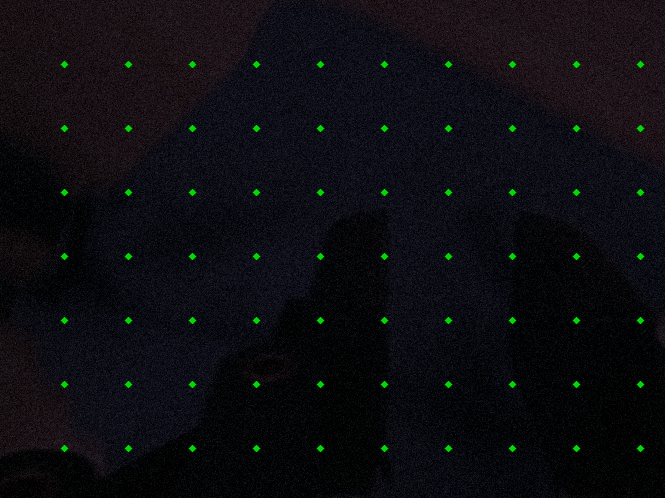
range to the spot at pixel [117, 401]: 5.5 inches
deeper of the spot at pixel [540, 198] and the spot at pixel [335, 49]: the spot at pixel [335, 49]
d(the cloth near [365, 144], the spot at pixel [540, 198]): 1.8 inches
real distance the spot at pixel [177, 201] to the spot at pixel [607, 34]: 5.0 inches
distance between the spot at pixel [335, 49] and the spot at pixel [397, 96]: 1.0 inches
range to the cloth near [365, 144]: 6.3 inches
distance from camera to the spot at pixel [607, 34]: 6.9 inches
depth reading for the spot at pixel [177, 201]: 6.7 inches
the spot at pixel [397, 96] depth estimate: 6.4 inches
